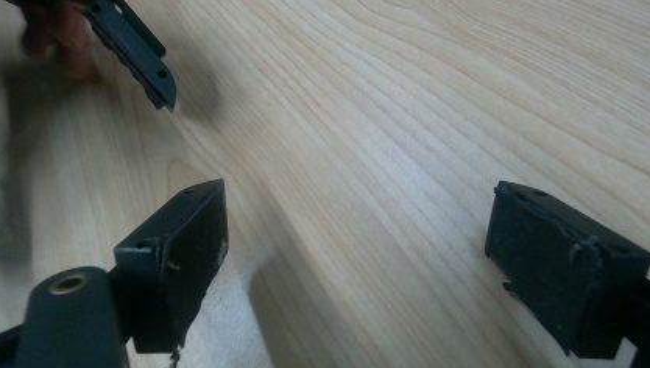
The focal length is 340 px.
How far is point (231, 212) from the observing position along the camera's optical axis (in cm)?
12.3

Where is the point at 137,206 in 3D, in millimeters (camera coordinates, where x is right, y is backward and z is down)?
(-73, -132, 9)

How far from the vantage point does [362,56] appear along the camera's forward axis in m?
0.153

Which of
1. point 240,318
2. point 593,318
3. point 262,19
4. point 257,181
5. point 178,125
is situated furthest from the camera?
point 262,19

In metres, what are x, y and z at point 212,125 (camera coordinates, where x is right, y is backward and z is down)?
(-0.049, -0.146, -0.025)

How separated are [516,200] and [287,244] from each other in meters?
0.069

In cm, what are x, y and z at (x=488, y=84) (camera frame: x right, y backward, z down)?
(6.4, -13.3, -3.9)

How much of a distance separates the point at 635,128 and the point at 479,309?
84 millimetres

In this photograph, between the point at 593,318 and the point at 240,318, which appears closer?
the point at 593,318

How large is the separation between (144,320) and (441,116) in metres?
0.115

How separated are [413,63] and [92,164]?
14.7 centimetres

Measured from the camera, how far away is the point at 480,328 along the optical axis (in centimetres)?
9.2

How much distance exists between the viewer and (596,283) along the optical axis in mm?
58

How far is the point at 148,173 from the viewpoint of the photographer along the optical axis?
0.455ft

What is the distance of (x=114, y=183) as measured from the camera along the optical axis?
13.9 cm

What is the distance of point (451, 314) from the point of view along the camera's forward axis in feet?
0.312

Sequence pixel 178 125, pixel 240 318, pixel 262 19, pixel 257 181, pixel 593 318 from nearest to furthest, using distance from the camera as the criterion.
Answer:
pixel 593 318
pixel 240 318
pixel 257 181
pixel 178 125
pixel 262 19

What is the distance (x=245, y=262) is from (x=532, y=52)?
140mm

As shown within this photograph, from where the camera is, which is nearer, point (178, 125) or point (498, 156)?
point (498, 156)

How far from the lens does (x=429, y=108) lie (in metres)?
0.132

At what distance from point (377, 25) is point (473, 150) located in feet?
0.264

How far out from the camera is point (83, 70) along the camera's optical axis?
0.176 m

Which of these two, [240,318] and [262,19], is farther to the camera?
[262,19]
